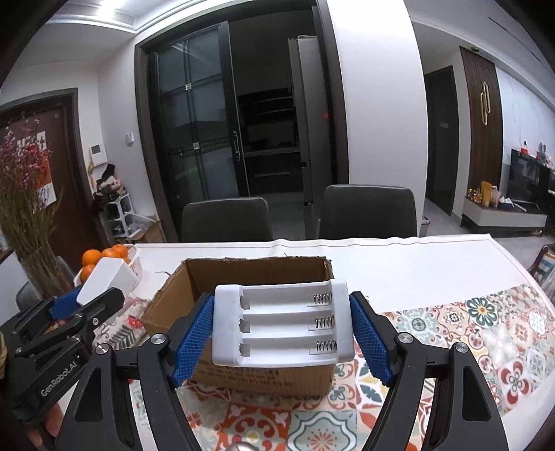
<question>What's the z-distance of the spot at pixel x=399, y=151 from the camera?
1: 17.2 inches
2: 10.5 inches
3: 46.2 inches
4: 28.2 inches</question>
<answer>3</answer>
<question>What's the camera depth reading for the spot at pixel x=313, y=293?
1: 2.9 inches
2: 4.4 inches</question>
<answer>2</answer>
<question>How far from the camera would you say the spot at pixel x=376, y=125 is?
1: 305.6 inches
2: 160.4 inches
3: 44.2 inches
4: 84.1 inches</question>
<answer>3</answer>
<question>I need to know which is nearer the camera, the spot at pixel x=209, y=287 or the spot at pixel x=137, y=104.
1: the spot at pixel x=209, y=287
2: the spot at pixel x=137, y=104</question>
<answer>1</answer>
